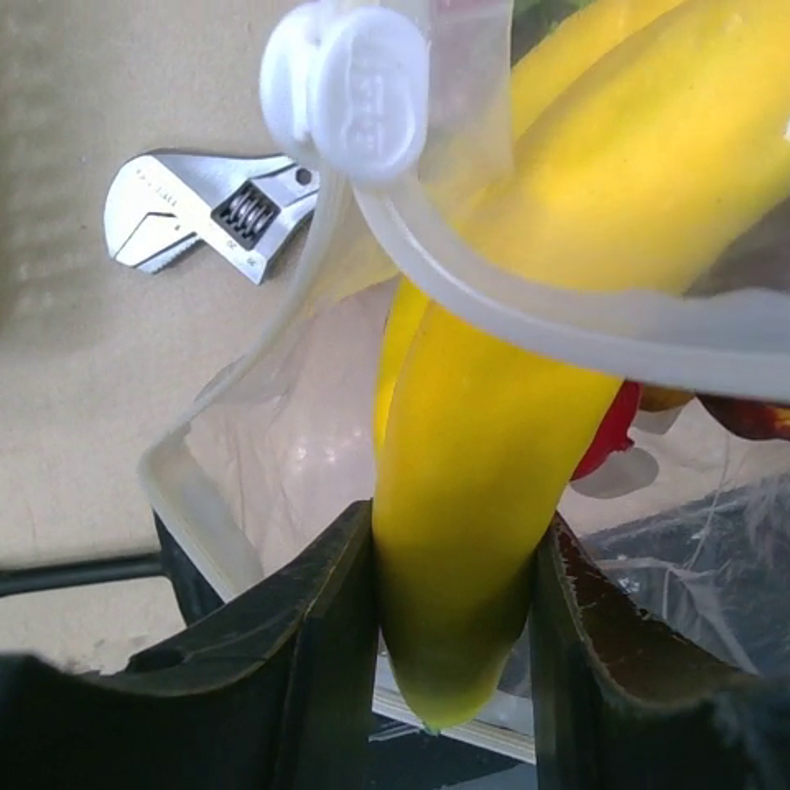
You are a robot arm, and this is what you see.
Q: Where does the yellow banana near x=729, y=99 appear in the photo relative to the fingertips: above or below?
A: above
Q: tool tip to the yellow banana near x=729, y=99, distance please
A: 93mm
